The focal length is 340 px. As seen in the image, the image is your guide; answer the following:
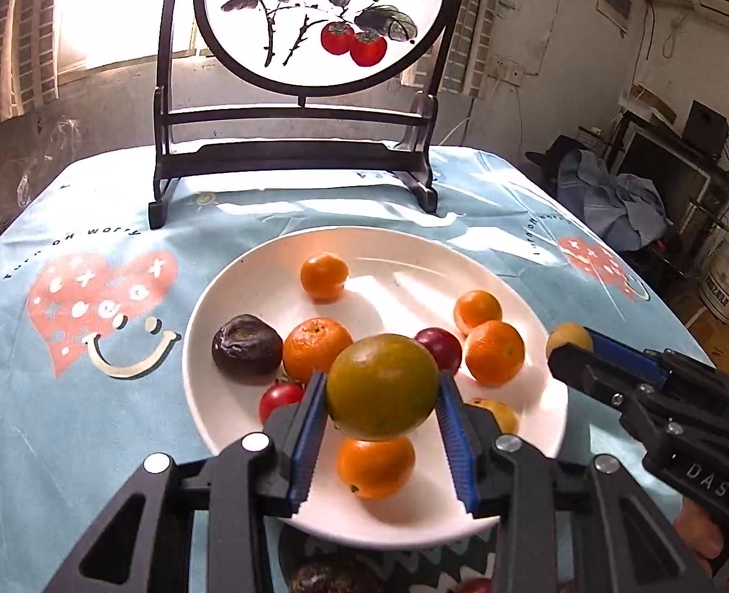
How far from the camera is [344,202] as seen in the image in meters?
0.390

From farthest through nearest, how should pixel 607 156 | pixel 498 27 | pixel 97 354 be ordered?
pixel 607 156 > pixel 498 27 > pixel 97 354

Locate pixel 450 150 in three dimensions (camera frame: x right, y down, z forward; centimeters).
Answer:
(17.5, -30.1, 63.3)

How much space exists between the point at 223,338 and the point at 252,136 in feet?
2.957

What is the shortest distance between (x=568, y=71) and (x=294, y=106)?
1.310 metres

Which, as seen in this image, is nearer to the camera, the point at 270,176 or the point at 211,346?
the point at 211,346

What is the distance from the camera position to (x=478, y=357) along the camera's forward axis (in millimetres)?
212

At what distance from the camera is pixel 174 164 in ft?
1.114

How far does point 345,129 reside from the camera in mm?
983

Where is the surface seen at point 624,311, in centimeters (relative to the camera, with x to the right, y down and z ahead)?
(31.3, 1.9, 31.9)

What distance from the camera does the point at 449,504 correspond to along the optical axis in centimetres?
15.7

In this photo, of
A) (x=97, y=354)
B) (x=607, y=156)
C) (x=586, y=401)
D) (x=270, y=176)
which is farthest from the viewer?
(x=607, y=156)

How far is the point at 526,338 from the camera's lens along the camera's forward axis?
0.247 m

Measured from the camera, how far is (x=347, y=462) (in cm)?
14.7

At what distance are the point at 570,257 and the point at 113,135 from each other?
1172mm

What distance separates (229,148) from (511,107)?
3.742 ft

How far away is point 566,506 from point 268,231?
12.62 inches

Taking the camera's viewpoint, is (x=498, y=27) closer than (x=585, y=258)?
No

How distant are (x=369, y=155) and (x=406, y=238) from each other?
190mm

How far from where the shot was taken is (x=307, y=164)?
1.350 ft

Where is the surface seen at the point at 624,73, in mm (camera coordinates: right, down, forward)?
(1227, -1072, 980)

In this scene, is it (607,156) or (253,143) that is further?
(607,156)

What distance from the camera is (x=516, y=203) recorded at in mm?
474
